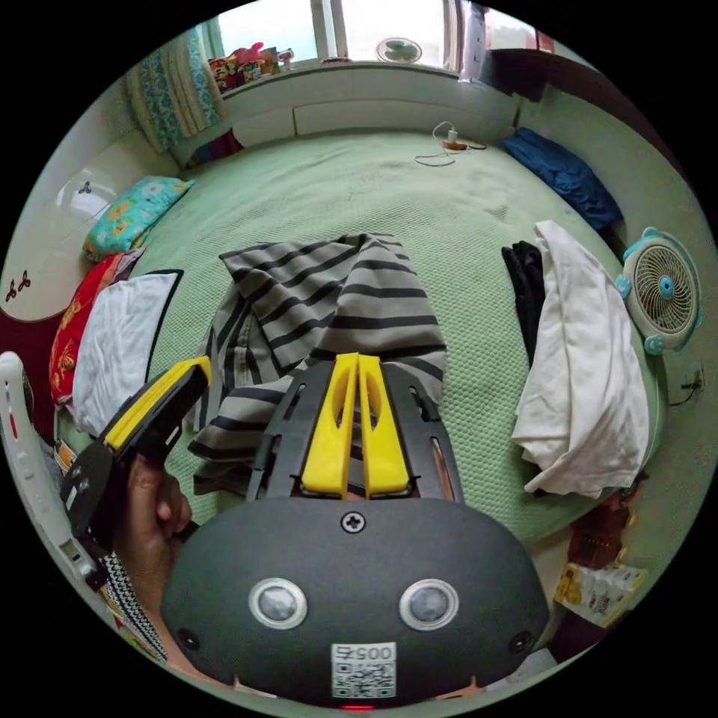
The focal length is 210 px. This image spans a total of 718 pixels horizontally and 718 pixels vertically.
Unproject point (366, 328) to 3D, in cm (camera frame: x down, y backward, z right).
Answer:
(-3.1, -18.3, 0.4)

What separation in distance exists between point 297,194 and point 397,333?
42.0 centimetres

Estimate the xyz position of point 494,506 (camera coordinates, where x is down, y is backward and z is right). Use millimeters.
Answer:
(146, -157, 136)

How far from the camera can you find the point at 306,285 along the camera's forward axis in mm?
225

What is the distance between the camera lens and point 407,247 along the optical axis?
10.64 inches

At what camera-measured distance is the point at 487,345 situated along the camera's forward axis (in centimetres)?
21.1

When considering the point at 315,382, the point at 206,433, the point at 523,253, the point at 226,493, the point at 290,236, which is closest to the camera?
the point at 315,382

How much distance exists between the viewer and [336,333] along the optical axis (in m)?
0.178

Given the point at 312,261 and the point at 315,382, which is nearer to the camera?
the point at 315,382

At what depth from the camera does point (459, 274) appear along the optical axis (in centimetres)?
24.6

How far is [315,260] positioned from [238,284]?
0.308 feet

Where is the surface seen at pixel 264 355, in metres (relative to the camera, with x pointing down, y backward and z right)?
(-0.009, -0.215, -0.107)

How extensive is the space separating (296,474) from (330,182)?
55.8 cm

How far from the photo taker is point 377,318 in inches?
7.42

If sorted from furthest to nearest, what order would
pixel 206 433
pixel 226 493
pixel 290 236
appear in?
1. pixel 290 236
2. pixel 226 493
3. pixel 206 433

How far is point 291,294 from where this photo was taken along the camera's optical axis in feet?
0.685

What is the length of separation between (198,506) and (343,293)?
31.0cm

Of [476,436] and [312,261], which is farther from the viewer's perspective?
[312,261]

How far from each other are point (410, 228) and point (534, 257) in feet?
0.629

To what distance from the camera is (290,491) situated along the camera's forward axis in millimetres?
55

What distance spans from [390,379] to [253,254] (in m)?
0.217

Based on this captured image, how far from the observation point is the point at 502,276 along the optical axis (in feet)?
0.798

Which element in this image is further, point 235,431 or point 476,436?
point 476,436
